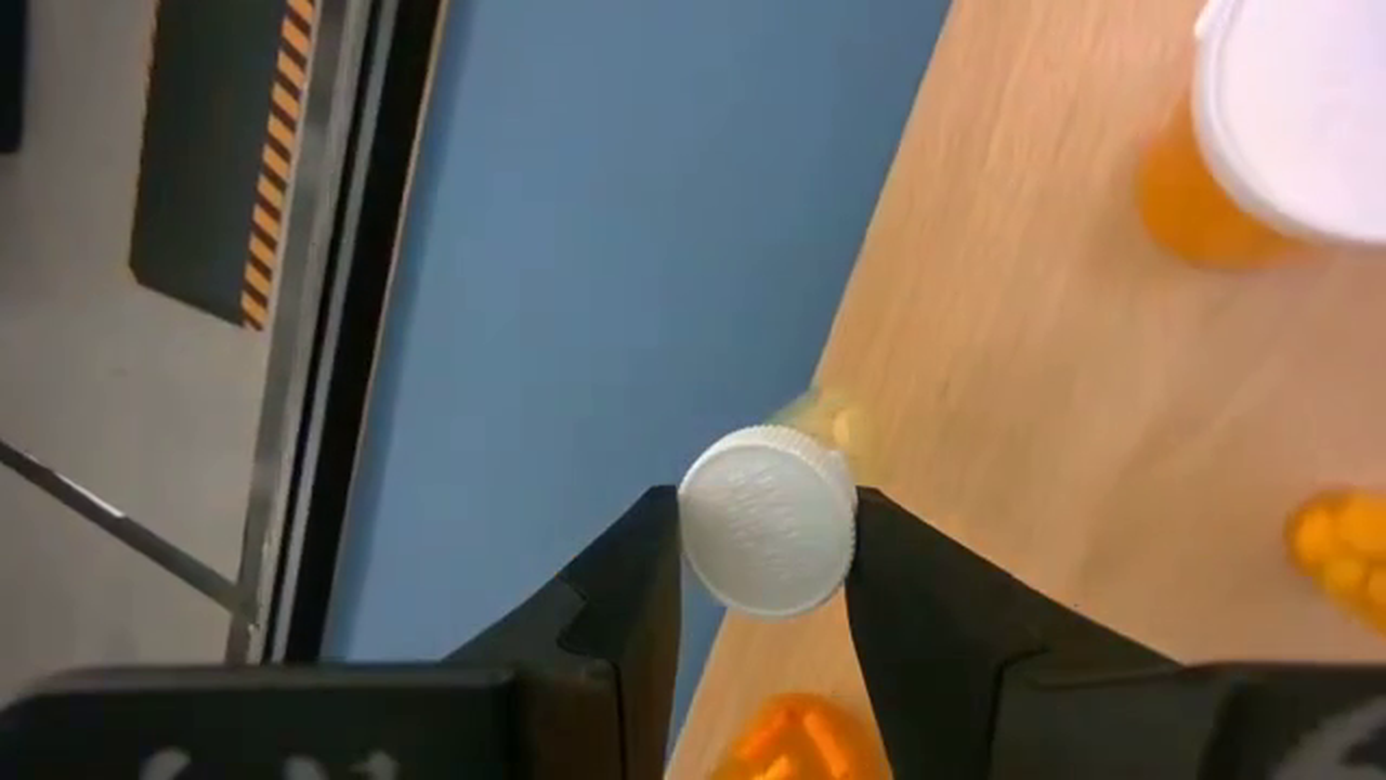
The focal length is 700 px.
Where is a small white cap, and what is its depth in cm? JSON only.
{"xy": [767, 490], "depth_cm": 9.5}
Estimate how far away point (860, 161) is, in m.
0.231
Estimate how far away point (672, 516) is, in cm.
9.2
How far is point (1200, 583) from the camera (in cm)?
15.6
